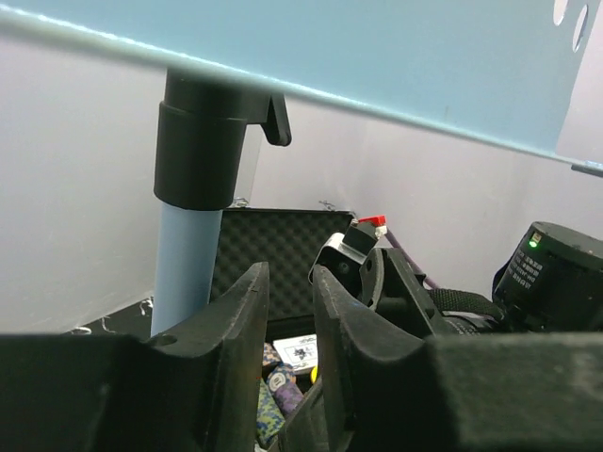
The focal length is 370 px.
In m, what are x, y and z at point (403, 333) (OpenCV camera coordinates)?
(0.023, 0.023, 0.079)

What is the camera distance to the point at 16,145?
0.446 metres

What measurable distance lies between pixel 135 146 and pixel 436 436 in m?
0.630

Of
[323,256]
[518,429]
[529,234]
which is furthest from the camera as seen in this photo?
[323,256]

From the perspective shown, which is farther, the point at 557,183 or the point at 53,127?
the point at 557,183

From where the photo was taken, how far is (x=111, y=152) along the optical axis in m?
0.552

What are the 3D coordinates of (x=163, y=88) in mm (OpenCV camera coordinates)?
(-211, -225, 590)

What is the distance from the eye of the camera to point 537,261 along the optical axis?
8.22 inches

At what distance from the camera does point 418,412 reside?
0.037 metres

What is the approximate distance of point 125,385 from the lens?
0.104ft

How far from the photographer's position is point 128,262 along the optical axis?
2.124 ft

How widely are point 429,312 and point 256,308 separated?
11.5 cm

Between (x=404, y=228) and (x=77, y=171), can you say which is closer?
(x=77, y=171)

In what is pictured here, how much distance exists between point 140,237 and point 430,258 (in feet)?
1.704

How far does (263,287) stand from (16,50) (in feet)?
1.579

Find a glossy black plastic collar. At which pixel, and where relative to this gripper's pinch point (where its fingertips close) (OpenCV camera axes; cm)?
(202, 141), offset (-2.5, -4.3, -4.4)

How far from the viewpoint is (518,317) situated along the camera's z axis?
0.713ft

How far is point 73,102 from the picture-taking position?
483 millimetres
